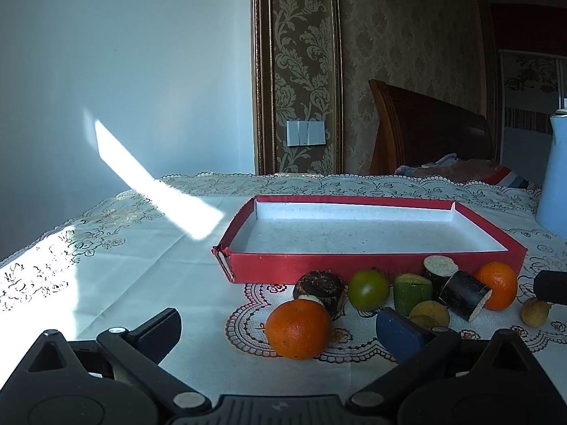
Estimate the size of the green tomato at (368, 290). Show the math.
Actual span: about 3.4 cm
Edges: (357, 309), (379, 272)
Span in the image = sqrt((379 - 357)^2 + (309 - 272)^2) = 43 px
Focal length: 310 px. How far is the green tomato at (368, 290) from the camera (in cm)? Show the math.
Depth = focal length * actual span / span in the image = 310 * 3.4 / 43 = 24.5 cm
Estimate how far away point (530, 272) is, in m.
0.263
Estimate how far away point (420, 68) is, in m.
1.447
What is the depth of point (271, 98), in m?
0.916
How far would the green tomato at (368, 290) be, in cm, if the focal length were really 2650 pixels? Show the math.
Depth = focal length * actual span / span in the image = 2650 * 3.4 / 43 = 209.5 cm
